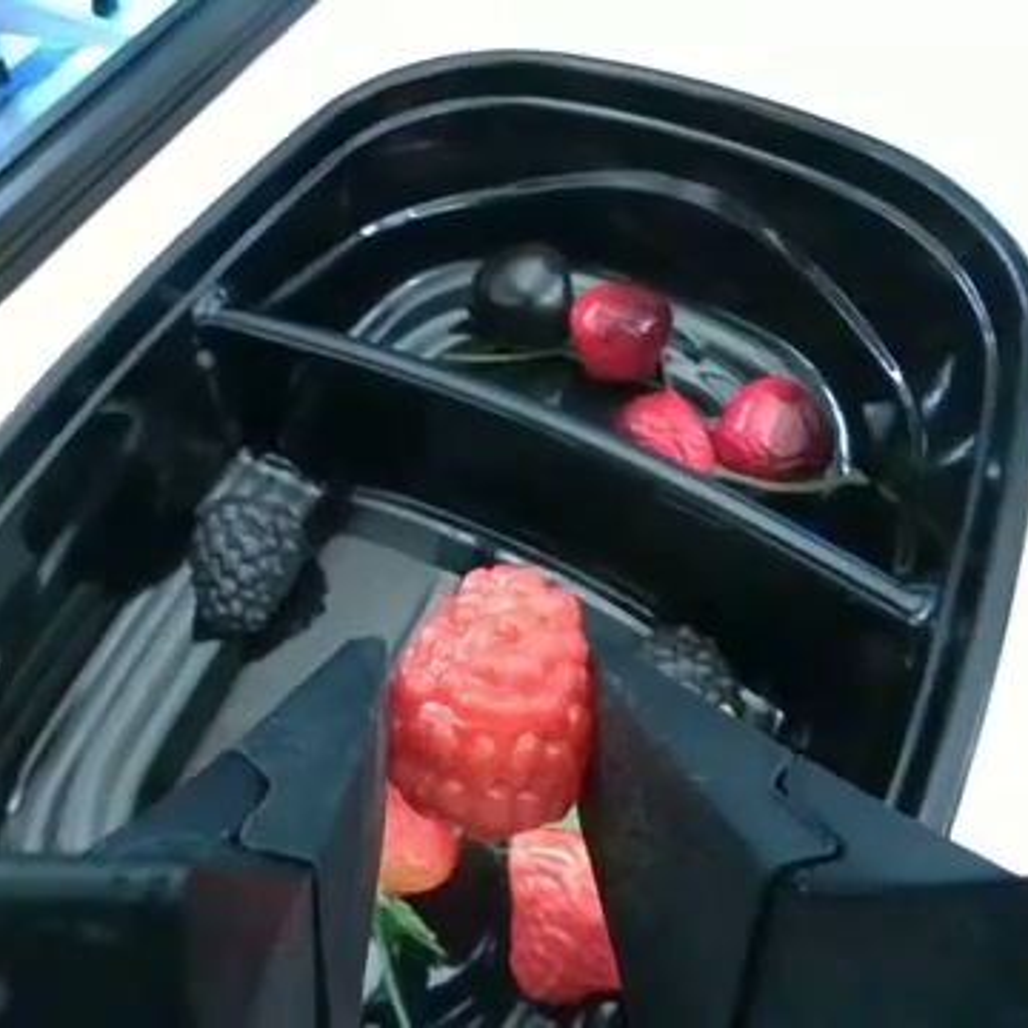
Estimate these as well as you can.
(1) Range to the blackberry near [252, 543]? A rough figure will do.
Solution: around 18 cm
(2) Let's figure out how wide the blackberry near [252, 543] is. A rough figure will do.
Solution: around 2 cm
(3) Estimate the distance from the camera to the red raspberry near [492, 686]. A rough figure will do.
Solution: around 9 cm
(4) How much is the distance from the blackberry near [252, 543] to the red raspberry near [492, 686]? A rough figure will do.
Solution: around 10 cm
